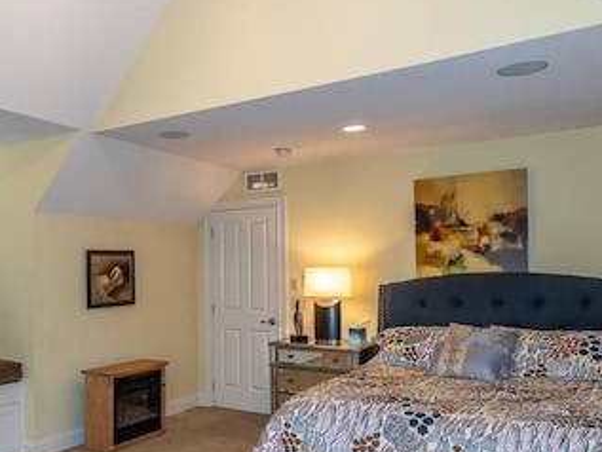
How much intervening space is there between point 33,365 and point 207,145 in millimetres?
2143

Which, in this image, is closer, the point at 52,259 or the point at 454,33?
the point at 454,33

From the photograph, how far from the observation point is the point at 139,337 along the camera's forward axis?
5223mm

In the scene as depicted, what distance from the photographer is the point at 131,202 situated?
5027 millimetres

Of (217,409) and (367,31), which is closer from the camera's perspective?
(367,31)

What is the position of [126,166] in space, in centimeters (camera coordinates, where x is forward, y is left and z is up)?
(464, 138, 47)

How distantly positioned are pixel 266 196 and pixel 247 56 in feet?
7.81

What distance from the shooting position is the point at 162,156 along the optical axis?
4.87 meters

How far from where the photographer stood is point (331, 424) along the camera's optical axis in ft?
9.65

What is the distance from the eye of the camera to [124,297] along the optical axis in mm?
5033

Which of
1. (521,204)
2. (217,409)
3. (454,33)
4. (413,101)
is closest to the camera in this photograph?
(454,33)

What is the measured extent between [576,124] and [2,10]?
3.70 meters

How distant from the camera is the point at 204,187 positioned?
18.4 feet

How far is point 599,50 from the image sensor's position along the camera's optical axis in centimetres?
306

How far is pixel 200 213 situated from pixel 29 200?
195 centimetres

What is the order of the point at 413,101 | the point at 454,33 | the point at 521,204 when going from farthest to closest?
the point at 521,204, the point at 413,101, the point at 454,33

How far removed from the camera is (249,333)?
19.1 feet

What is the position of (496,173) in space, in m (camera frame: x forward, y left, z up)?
(4.87, -1.39, 0.37)

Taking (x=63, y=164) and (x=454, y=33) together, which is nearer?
(x=454, y=33)

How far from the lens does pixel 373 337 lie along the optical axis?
517cm

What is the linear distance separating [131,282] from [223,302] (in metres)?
1.13

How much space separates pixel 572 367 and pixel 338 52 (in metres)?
2.27

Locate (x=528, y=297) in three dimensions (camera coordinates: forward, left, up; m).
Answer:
(4.57, -1.54, -0.51)
